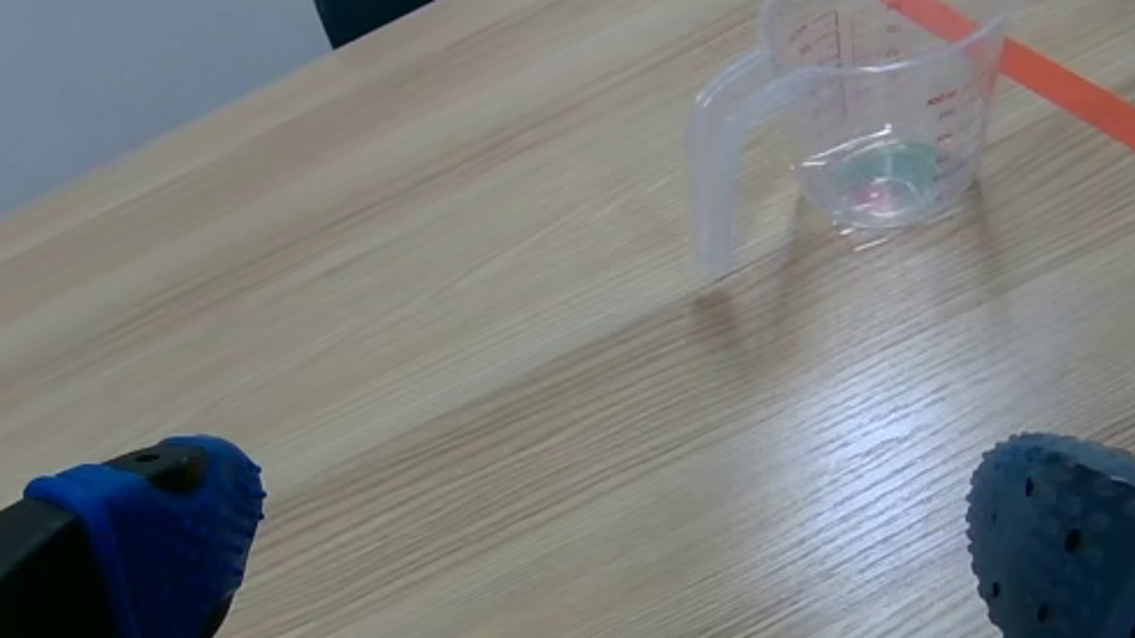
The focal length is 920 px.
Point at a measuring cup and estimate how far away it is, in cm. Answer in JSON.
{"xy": [878, 40], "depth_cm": 38.9}
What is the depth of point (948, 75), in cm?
32.0
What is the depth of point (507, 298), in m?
0.435
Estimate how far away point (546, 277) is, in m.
0.435
